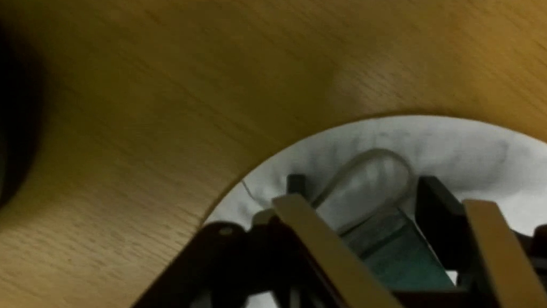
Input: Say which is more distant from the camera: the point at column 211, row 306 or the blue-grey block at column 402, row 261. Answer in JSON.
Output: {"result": "blue-grey block at column 402, row 261"}
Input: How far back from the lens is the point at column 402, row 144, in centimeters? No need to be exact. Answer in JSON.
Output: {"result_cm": 16}
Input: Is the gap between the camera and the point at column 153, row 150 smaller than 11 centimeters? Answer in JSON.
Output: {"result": false}
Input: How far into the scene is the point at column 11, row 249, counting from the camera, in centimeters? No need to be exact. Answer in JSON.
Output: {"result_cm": 19}
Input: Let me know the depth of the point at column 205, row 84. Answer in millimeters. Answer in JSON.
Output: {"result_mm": 165}
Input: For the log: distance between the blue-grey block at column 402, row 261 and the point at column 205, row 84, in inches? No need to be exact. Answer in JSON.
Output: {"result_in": 4}
